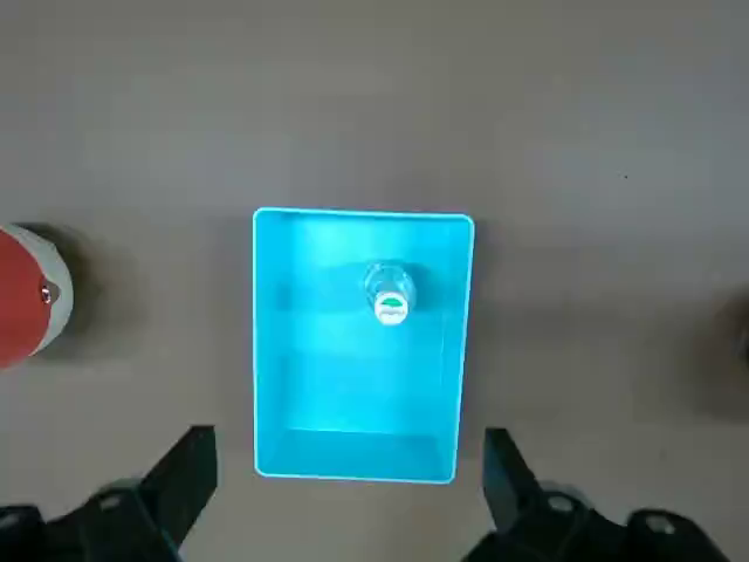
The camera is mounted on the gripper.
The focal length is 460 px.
the bottle at pixel x=389, y=294 side relative to gripper (left/right) ... Right.
forward gap from the jaw tips along the tool axis to the bottle at pixel x=389, y=294 ... 0.28 m.
